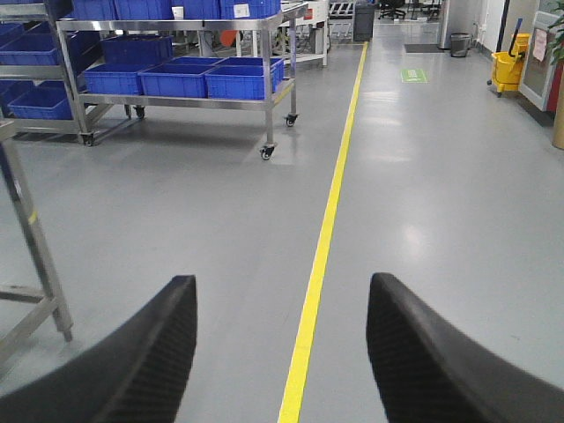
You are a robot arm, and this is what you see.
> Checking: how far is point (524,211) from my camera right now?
Approximately 2.29 m
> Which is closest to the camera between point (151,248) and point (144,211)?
Point (151,248)
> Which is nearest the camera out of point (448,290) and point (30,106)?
Point (448,290)
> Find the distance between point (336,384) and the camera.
Approximately 1.35 m
